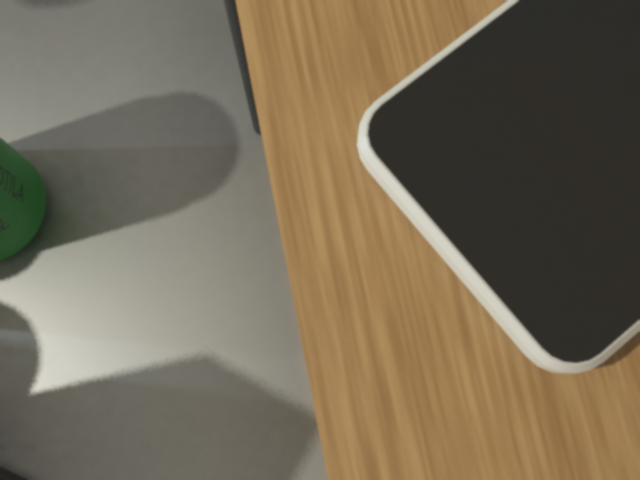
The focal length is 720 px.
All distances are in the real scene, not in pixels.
Input: Determine the distance from the point at (x=540, y=23) to the point at (x=576, y=418).
Output: 8.9 centimetres
Input: Find the distance between the point at (x=519, y=21) and the camera.
Output: 16.7 centimetres
Input: camera to the point at (x=444, y=393) distance pls
Output: 15.7 centimetres
Input: Which one is more in the foreground, the point at (x=224, y=27) or the point at (x=540, y=23)?
Output: The point at (x=540, y=23)
Input: Checking: how far is the point at (x=444, y=393) from the point at (x=617, y=23)?
Output: 9.3 centimetres
